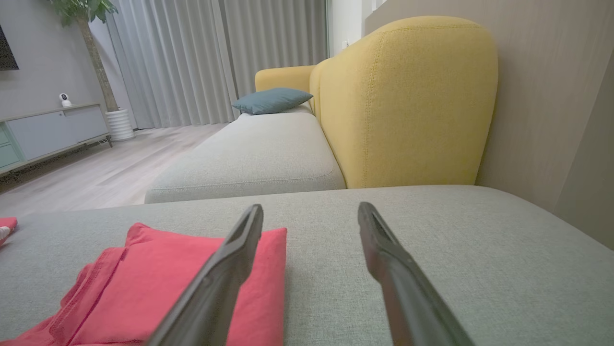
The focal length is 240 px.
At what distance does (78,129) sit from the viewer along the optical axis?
2.266m

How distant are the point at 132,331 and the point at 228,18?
13.080 ft

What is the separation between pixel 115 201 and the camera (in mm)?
1368

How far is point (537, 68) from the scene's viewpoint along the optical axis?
1.386ft

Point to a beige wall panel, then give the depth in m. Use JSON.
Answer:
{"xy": [541, 95], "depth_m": 0.419}

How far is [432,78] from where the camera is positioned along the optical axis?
0.468 meters

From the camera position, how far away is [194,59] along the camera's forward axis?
3.319 meters

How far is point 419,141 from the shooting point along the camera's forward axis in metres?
0.521

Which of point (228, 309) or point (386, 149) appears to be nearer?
point (228, 309)

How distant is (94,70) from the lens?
111.38 inches

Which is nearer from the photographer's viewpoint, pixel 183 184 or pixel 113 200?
pixel 183 184

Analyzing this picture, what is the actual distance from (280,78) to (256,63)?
3.253 feet

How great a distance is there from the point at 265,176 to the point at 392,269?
0.575 metres

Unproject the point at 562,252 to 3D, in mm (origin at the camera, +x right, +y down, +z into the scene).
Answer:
(305, 71, 267)

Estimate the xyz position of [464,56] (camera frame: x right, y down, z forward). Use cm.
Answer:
(31.2, -26.9, 45.6)

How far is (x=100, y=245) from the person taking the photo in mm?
326

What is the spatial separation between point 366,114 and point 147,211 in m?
0.476

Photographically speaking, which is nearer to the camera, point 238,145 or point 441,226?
point 441,226
